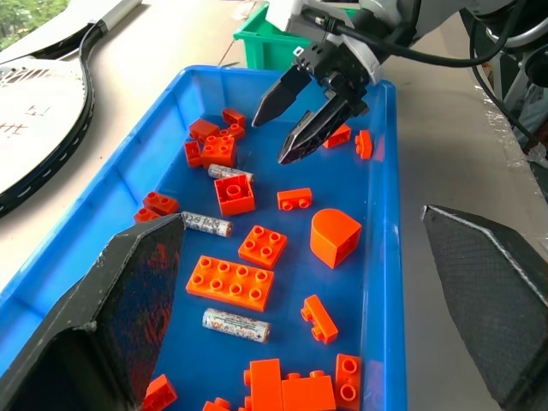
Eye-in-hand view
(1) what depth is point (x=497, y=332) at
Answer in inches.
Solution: ~2.6 in.
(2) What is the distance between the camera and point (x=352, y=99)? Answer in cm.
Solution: ~25.9 cm.
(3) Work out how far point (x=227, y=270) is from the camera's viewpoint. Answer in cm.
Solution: ~24.6 cm.
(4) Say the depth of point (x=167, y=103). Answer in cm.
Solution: ~32.2 cm.
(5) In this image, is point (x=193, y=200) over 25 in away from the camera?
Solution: No.
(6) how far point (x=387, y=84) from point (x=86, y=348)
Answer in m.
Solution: ~0.327 m.
